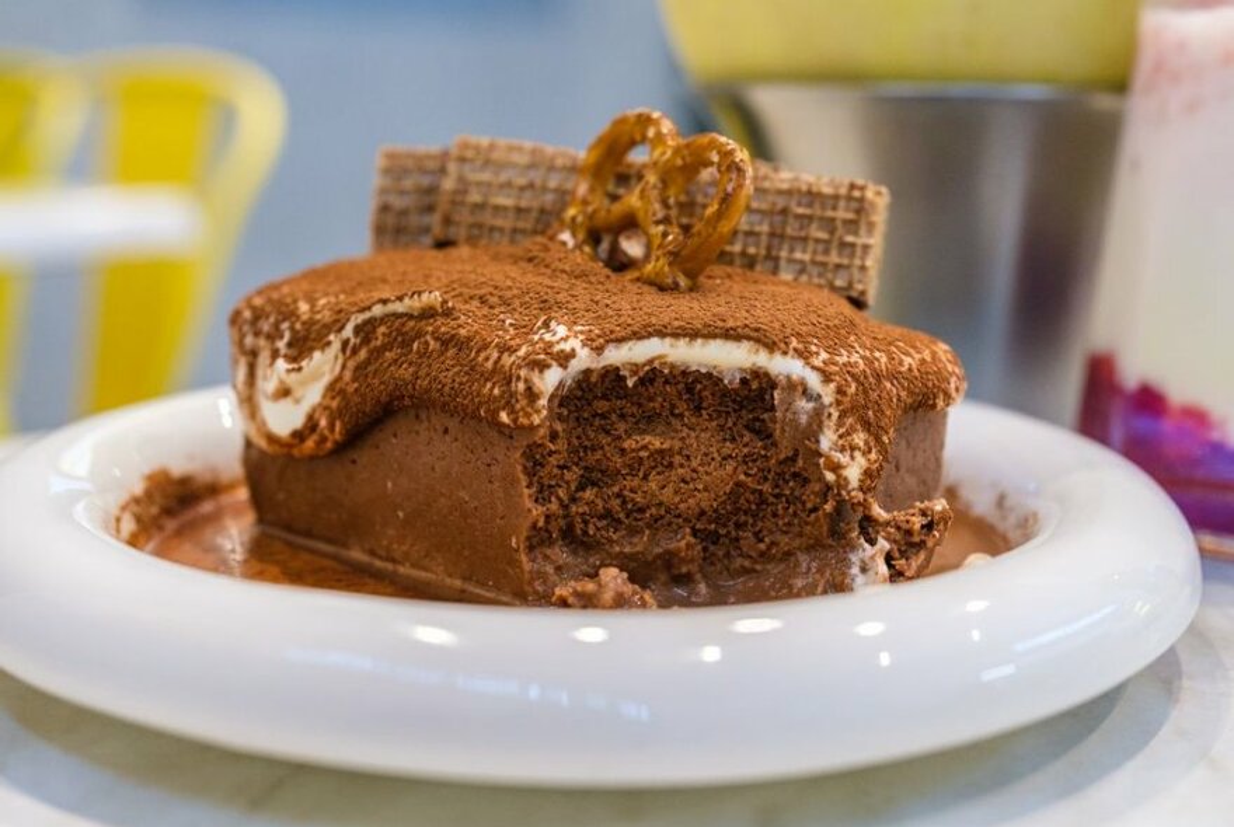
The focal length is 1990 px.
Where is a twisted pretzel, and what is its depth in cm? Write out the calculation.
Pixel: (658, 198)
Edges: (570, 202), (749, 194)
Apparent size = √((749 − 570)² + (202 − 194)²) = 179 px
Physical size ≈ 3.2 cm
Distance = focal length × physical size ÷ apparent size = 1990 × 3.2 ÷ 179 = 35.6 cm
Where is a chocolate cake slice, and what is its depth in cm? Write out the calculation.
Pixel: (596, 411)
Edges: (237, 394), (944, 428)
Apparent size = √((944 − 237)² + (428 − 394)²) = 708 px
Physical size ≈ 12.0 cm
Distance = focal length × physical size ÷ apparent size = 1990 × 12.0 ÷ 708 = 33.7 cm
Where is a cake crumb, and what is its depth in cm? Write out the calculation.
Pixel: (603, 592)
Edges: (553, 593), (649, 592)
Apparent size = √((649 − 553)² + (593 − 592)²) = 96 px
Physical size ≈ 1.5 cm
Distance = focal length × physical size ÷ apparent size = 1990 × 1.5 ÷ 96 = 31.1 cm
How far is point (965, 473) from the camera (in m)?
0.40
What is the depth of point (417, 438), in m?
0.35
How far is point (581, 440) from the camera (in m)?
0.33
